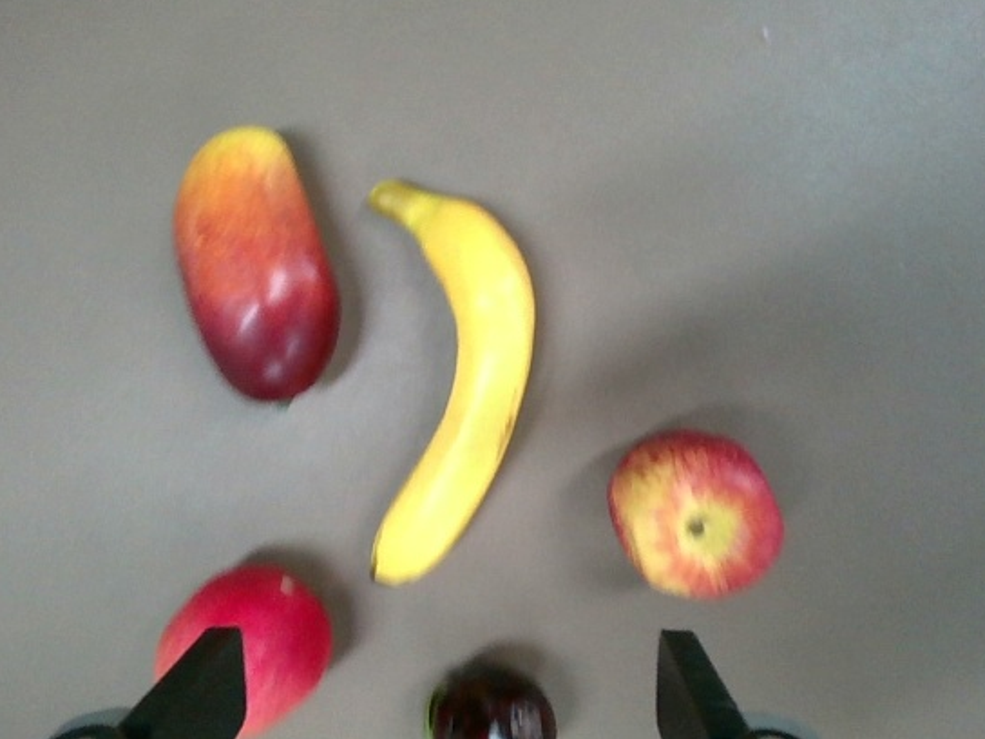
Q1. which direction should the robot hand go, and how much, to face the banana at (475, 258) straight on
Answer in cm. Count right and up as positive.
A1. [+0.2, +11.2]

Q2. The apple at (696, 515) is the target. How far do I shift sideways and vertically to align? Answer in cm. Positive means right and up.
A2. [+9.3, +0.4]

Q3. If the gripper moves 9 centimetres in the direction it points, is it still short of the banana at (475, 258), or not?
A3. Yep

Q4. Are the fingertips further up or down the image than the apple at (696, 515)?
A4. Down

